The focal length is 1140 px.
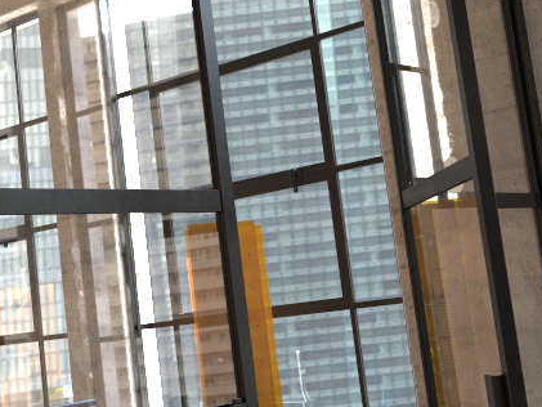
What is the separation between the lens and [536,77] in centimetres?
408

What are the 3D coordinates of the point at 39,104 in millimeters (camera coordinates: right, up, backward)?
(-475, 202, -2322)

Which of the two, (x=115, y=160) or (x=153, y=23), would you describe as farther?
(x=153, y=23)

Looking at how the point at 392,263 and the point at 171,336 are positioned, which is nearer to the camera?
the point at 171,336

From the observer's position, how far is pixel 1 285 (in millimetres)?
2183

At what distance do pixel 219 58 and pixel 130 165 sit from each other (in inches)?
129

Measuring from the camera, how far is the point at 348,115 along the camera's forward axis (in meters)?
5.21

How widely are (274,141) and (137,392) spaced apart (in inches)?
124

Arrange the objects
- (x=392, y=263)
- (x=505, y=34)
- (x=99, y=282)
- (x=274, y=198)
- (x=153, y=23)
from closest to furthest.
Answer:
(x=99, y=282) → (x=153, y=23) → (x=505, y=34) → (x=392, y=263) → (x=274, y=198)

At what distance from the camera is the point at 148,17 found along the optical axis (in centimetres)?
262

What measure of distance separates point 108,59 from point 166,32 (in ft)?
0.70

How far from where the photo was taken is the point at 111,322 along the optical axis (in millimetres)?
2388

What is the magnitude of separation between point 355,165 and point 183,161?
8.55 ft

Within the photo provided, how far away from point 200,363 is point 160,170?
0.44 meters

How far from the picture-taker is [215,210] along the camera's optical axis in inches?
106

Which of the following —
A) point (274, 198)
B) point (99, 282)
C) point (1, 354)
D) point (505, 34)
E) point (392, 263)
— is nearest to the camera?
point (1, 354)

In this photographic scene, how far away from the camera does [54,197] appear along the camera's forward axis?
7.56 ft

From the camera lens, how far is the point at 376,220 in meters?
5.12

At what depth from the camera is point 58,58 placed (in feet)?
7.81

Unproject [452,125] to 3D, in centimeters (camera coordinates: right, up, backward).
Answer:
(44, 19, -275)

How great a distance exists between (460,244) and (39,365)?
110 cm

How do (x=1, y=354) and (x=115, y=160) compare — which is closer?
(x=1, y=354)

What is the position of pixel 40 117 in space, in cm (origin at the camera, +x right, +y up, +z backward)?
(-47, 18, -232)
